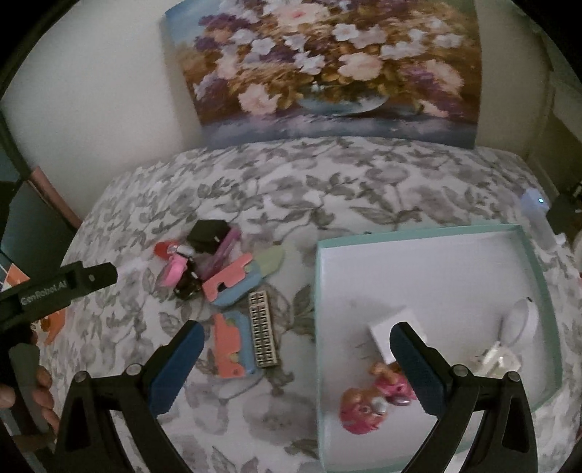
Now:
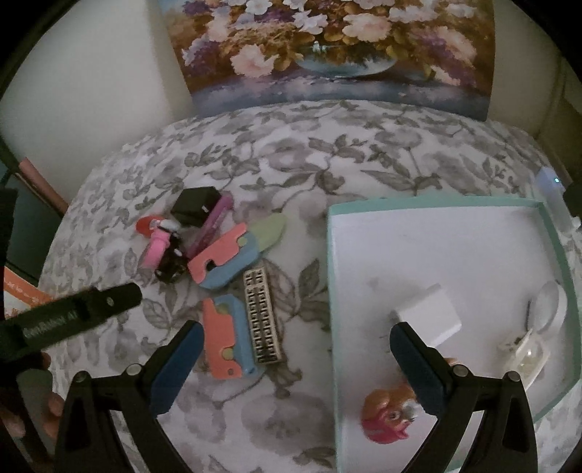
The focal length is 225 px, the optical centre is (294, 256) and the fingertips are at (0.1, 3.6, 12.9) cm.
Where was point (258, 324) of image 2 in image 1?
[259, 335]
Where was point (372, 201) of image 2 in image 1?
[356, 236]
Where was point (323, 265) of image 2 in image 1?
[313, 289]
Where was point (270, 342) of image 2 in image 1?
[268, 349]
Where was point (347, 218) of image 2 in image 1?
[334, 251]
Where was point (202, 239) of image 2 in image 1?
[214, 265]
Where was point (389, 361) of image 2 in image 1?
[363, 366]
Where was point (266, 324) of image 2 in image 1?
[265, 335]
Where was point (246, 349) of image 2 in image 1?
[248, 354]
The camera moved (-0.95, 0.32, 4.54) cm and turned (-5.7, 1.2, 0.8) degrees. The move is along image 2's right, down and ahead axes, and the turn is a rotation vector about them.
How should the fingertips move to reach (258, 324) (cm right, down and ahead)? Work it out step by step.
In image 1: (259, 335)
Lens distortion: too large to triangulate
Depth ~ 16.7 cm
Right of the camera ~ -2.8 cm
Down from the camera ~ 5.3 cm
Offset = (right, down, depth) - fingertips = (-2.8, 5.3, 16.7) - (0.1, 3.6, 12.9) = (-2.9, 1.7, 3.8) cm
Between the fingers? no
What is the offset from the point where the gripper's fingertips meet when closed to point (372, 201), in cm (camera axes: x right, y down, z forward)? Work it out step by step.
In image 1: (356, 236)
Lens distortion: too large to triangulate
Depth ~ 17.8 cm
Right of the camera ~ 6.6 cm
Down from the camera ~ -4.6 cm
Offset = (right, down, depth) - fingertips = (6.6, -4.6, 17.8) - (0.1, 3.6, 12.9) = (6.5, -8.2, 4.9) cm
Between the fingers? no
